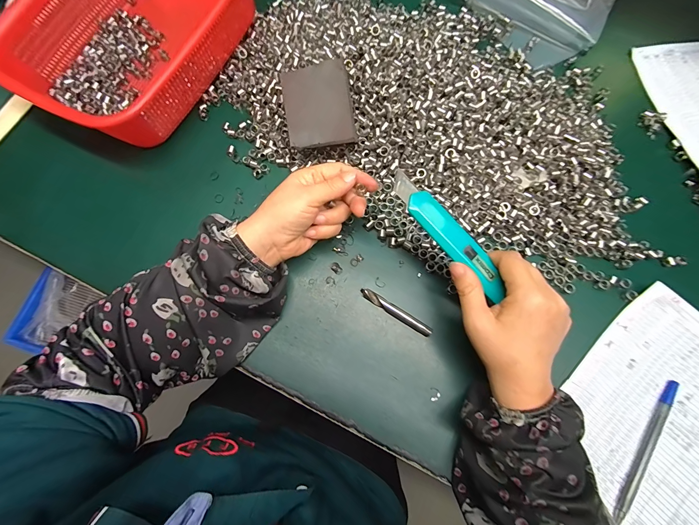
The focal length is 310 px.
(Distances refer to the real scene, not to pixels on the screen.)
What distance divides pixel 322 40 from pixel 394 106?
119mm

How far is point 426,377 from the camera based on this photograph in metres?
0.30

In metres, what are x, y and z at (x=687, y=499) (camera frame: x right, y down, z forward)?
(0.298, 0.209, 0.272)

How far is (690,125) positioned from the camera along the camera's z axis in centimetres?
36.7

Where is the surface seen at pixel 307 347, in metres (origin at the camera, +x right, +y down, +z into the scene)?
(-0.042, 0.085, 0.308)

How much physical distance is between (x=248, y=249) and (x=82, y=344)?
153 millimetres

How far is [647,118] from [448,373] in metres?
0.39

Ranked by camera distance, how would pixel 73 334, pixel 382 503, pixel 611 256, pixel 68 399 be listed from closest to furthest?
pixel 68 399 < pixel 73 334 < pixel 611 256 < pixel 382 503

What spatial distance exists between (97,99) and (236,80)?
16.9 cm

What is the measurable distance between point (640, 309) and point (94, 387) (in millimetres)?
496

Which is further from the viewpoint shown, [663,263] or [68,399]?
[663,263]

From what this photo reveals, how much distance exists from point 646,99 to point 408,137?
0.33m

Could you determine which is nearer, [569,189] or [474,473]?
[474,473]

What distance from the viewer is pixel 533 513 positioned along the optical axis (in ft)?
0.72

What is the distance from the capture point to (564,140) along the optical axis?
33.8 cm

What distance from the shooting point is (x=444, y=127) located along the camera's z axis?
338 mm

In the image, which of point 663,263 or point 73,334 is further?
point 663,263

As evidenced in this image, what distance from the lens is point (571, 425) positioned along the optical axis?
0.23 meters

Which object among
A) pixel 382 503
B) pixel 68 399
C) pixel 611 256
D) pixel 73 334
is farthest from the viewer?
pixel 382 503

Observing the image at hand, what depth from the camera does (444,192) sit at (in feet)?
1.13

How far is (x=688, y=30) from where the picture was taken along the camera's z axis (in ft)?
1.48

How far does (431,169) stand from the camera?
0.34 meters

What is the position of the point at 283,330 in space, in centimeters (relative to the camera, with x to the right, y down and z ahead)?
(-6.7, 6.9, 31.4)
